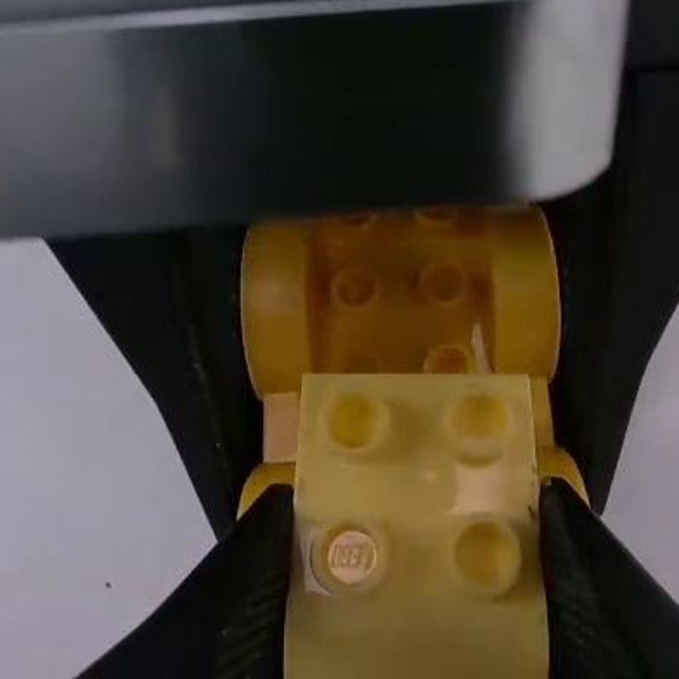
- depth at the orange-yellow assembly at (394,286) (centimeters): 10.7
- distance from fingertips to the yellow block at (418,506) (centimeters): 0.9
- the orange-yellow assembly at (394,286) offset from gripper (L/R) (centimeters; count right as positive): -0.3
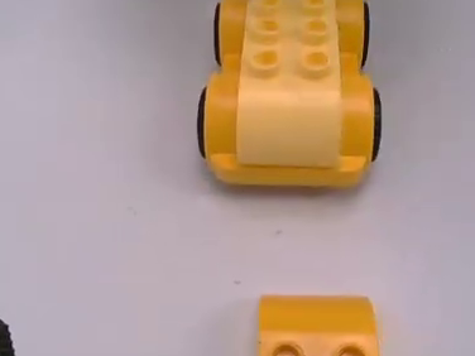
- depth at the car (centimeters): 15.0
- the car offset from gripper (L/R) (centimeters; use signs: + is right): +1.2
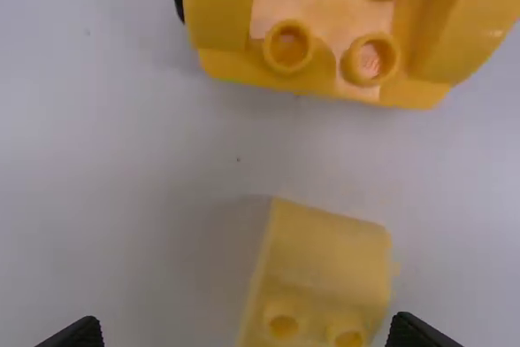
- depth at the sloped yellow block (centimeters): 8.0
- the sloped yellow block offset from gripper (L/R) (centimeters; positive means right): +1.6
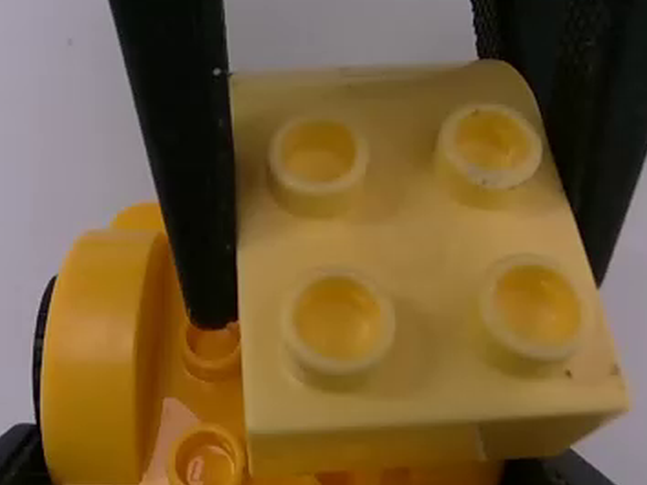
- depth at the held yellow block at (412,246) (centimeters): 6.5
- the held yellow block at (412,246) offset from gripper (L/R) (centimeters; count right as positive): +1.3
